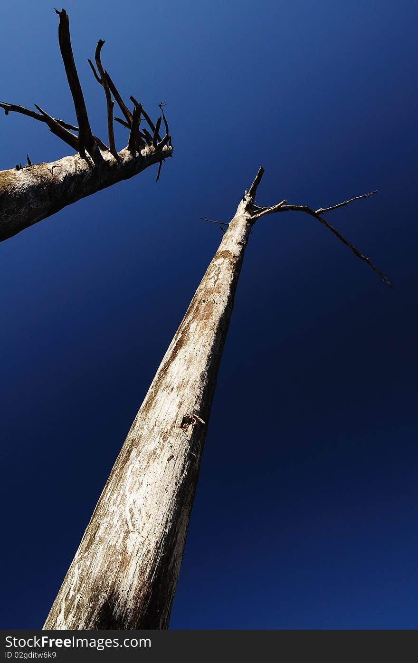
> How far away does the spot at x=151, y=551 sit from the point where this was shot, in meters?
The depth is 1.14 m.
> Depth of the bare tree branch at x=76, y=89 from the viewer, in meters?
It's roughly 2.42 m from the lens.
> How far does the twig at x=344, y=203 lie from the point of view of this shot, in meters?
Somewhere near 3.31 m.
